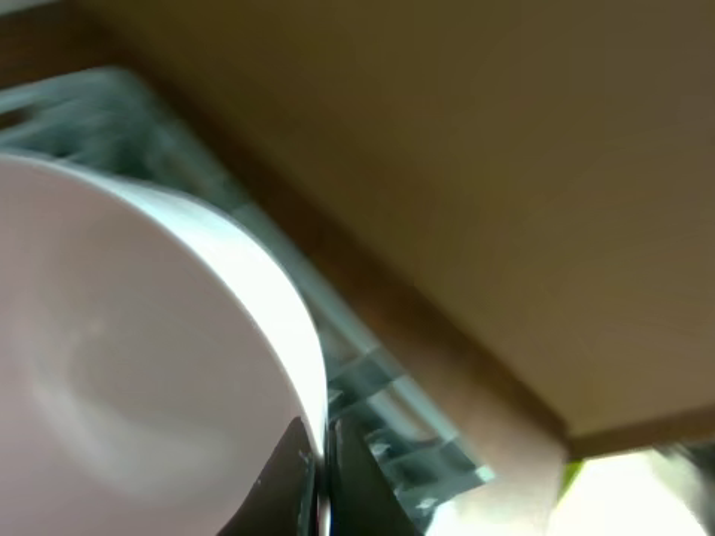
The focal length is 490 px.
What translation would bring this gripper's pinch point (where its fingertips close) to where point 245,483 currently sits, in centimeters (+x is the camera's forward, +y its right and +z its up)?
(3.3, -2.2, -2.3)

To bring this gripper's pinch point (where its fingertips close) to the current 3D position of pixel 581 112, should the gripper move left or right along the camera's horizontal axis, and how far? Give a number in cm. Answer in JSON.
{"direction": "right", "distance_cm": 17.9}

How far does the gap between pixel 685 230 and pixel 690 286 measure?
56 millimetres

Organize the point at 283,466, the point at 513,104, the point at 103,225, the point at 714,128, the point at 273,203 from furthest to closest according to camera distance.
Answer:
the point at 273,203, the point at 513,104, the point at 714,128, the point at 103,225, the point at 283,466

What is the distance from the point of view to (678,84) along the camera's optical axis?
34.7 centimetres

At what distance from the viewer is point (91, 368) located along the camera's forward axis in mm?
133

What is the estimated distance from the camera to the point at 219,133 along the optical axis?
0.548m

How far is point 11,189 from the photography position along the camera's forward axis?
103mm

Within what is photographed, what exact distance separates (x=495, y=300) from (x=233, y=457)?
441 millimetres

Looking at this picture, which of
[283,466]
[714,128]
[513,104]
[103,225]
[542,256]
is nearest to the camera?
[283,466]

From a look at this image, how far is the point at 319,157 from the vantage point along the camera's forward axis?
1.728 ft

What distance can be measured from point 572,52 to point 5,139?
0.440 m

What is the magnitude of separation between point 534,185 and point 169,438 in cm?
38.5

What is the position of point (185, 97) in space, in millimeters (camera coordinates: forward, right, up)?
(545, -201, 199)

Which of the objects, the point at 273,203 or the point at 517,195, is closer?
the point at 517,195

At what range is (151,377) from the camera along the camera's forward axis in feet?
0.441

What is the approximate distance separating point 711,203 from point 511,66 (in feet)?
0.594

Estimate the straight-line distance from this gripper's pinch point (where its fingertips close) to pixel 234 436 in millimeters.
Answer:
46

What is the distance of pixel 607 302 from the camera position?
0.473 metres

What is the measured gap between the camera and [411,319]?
0.561m

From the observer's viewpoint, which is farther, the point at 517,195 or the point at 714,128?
the point at 517,195

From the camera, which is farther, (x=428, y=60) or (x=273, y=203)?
(x=273, y=203)

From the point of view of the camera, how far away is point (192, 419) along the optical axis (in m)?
0.134

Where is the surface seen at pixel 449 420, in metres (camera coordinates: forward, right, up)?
(0.516, 0.094, -0.160)

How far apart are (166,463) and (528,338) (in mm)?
474

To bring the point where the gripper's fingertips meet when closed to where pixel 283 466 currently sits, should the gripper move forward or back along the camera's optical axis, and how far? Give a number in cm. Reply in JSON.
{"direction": "back", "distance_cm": 2.4}

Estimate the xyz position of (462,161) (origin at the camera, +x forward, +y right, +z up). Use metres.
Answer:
(0.454, 0.095, 0.098)
